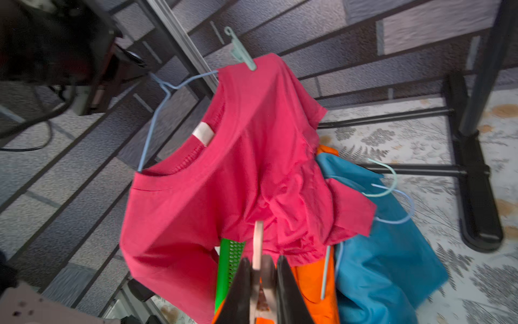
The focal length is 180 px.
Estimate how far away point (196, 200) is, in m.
0.265
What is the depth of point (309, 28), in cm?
51.3
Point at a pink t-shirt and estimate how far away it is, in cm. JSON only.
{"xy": [252, 157], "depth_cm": 32.9}
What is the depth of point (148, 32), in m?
0.625
